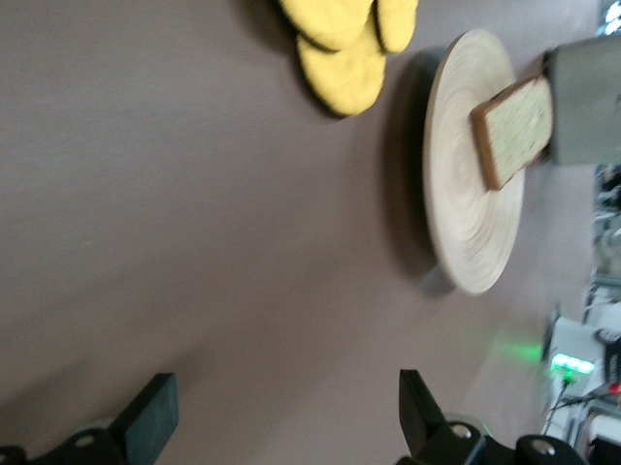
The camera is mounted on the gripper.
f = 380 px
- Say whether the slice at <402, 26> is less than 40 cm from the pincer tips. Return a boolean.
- true
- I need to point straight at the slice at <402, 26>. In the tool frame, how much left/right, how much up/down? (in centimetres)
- In the gripper's frame, pointing the fingers straight at the slice at <402, 26> calls for a shift of 8.1 cm right and 21.8 cm up.
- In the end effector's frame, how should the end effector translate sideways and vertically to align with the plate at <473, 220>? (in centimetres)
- It's 20.3 cm right and 5.6 cm up in the gripper's frame.
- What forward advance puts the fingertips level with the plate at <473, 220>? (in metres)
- 0.296 m more.
